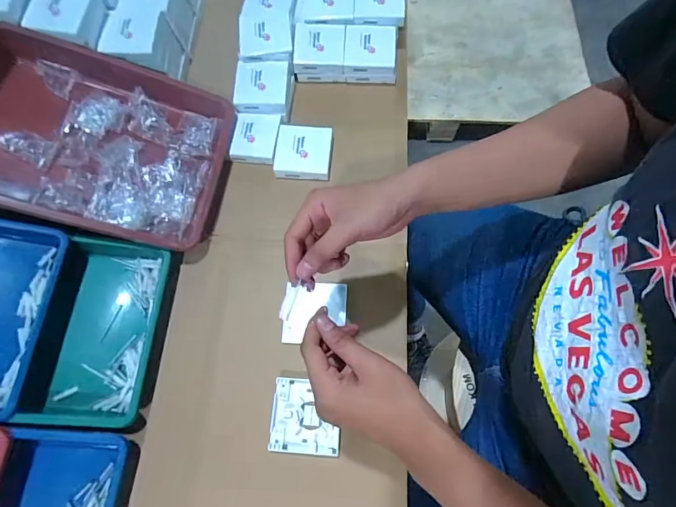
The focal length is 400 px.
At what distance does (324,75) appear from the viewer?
679mm

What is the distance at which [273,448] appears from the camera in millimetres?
487

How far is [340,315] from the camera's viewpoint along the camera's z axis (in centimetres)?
54.3

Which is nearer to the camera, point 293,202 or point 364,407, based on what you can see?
point 364,407

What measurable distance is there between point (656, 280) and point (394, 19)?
60.7 cm

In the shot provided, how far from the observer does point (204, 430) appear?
22.65 inches

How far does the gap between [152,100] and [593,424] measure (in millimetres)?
680

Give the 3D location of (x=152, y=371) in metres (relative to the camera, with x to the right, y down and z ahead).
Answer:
(-0.255, 0.162, 0.543)

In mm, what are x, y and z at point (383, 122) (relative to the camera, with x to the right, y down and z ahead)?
(73, -213, 642)

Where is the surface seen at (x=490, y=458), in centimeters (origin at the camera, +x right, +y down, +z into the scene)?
(16.9, 22.8, 43.9)

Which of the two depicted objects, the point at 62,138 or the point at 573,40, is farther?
the point at 573,40

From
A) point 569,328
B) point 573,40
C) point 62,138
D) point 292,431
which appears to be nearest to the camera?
point 569,328

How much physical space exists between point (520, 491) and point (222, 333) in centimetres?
45.3

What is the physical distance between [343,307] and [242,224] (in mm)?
209

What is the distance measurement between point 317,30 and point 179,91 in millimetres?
249

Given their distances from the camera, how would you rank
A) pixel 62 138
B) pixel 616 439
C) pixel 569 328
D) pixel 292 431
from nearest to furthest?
pixel 616 439 → pixel 569 328 → pixel 292 431 → pixel 62 138

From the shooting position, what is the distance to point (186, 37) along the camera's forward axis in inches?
27.47

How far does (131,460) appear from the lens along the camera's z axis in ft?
1.60

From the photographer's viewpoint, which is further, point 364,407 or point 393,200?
point 393,200

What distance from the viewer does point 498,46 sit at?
154.8 cm

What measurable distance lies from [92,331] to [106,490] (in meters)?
0.20

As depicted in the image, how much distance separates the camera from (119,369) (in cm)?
52.3

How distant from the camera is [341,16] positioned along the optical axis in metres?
0.66
